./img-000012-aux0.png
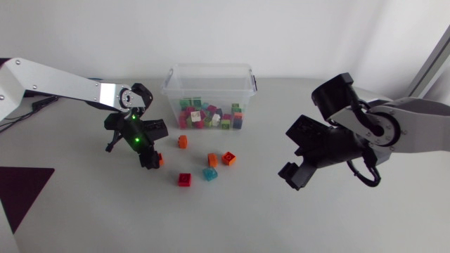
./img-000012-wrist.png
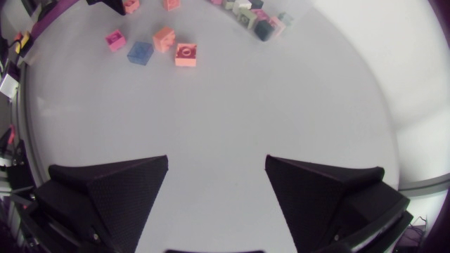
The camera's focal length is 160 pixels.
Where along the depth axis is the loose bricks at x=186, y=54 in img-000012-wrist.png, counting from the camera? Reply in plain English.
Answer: Close to 0.223 meters.
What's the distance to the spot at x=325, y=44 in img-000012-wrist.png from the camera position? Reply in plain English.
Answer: Estimated at 0.333 meters.
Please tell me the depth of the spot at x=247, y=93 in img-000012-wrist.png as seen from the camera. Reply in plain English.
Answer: Roughly 0.242 meters from the viewpoint.
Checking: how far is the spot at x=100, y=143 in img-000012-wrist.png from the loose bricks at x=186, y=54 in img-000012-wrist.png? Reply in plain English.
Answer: Straight line: 0.185 meters.
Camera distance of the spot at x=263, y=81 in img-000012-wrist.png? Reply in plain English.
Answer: Roughly 0.254 meters.
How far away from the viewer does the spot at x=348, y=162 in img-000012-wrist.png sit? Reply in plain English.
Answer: Roughly 0.241 meters from the viewpoint.
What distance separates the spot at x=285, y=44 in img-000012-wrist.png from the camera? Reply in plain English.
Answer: 0.294 meters or so.
